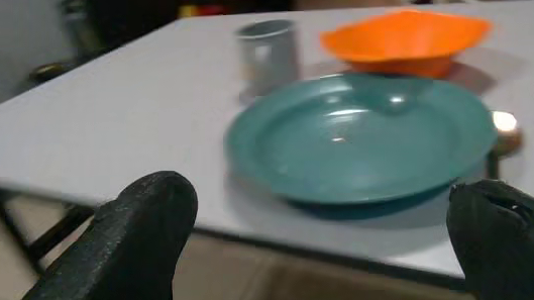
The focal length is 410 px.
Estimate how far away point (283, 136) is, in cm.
41.0
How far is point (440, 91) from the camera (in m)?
0.402
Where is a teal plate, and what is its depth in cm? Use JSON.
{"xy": [346, 137], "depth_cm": 40.2}
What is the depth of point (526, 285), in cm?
6.9
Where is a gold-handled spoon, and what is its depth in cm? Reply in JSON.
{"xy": [508, 130], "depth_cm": 34.3}
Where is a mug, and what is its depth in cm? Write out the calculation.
Location: (269, 41)
Edge pixels: (242, 61), (296, 52)
Apparent size = sqrt((296 - 242)^2 + (61 - 52)^2) = 55 px
True size ≈ 6.7 cm
Distance from the camera = focal length * true size / apparent size = 410 * 6.7 / 55 = 49.9 cm
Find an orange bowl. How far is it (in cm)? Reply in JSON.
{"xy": [379, 43], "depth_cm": 54.8}
